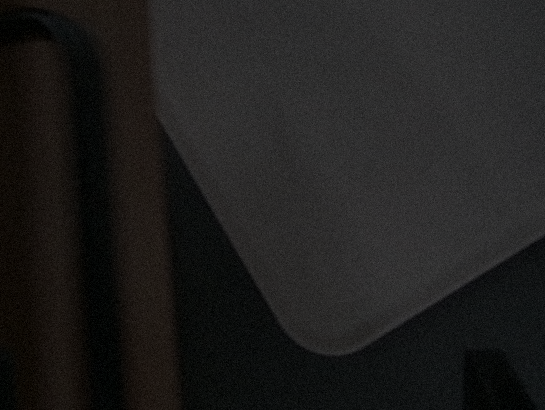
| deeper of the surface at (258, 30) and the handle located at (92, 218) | the surface at (258, 30) |
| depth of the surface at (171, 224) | 48.3 cm |
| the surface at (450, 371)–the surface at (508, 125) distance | 13.8 cm |
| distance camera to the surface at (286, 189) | 45.7 cm |
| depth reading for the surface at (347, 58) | 44.0 cm |
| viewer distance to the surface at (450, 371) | 43.3 cm |
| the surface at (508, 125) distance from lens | 41.4 cm |
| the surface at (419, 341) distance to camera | 43.8 cm |
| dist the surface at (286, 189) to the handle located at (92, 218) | 28.3 cm |
